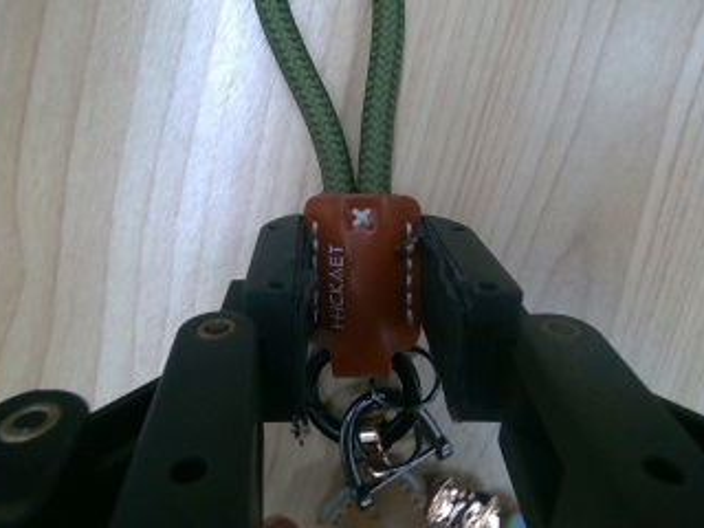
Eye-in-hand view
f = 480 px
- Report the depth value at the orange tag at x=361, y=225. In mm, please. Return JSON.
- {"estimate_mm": 90}
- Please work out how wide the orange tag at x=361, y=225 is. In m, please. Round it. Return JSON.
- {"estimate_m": 0.02}
